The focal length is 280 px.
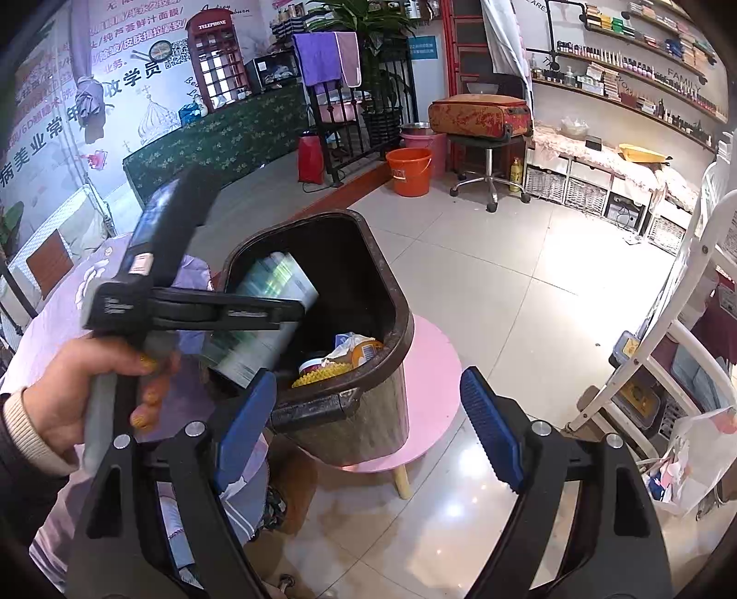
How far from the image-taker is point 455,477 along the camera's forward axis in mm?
601

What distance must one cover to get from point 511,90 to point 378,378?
5.784 feet

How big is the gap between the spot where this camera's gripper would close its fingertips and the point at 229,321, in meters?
0.09

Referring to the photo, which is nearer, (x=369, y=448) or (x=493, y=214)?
(x=369, y=448)

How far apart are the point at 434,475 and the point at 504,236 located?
1.11 metres

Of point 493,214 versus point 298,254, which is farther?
point 493,214

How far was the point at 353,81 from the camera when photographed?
4.362ft

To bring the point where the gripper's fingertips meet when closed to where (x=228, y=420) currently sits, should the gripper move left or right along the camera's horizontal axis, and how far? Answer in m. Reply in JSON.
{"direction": "left", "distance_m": 0.049}

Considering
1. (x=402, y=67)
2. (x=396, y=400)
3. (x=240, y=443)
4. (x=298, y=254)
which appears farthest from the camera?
(x=402, y=67)

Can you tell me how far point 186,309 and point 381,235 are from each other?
52.26 inches

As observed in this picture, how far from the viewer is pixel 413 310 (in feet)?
3.34

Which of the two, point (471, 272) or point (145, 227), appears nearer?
point (145, 227)

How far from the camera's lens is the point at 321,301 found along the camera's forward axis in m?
0.49

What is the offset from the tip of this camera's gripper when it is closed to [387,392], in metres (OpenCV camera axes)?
(0.014, 0.050, 0.127)

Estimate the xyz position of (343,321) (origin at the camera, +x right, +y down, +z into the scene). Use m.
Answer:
(-0.050, 0.040, 0.530)

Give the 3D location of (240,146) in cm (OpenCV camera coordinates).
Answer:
(-121.2, -143.7, 216.4)

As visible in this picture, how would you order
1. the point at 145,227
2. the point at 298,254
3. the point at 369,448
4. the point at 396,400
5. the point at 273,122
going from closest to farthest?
the point at 145,227 < the point at 396,400 < the point at 369,448 < the point at 298,254 < the point at 273,122

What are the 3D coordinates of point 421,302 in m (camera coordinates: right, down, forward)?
(0.187, 0.009, 1.044)

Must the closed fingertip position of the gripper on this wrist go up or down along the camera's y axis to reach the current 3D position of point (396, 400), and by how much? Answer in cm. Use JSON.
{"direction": "down", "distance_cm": 7.1}

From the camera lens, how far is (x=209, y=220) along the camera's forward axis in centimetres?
170.4

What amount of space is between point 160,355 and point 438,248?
124.0cm

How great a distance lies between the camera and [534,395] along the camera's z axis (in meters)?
0.71

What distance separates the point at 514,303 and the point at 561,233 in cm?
64.7

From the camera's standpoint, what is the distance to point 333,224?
1.330 ft

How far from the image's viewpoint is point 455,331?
924mm

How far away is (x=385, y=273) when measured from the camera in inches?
10.78

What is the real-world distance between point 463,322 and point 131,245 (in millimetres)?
952
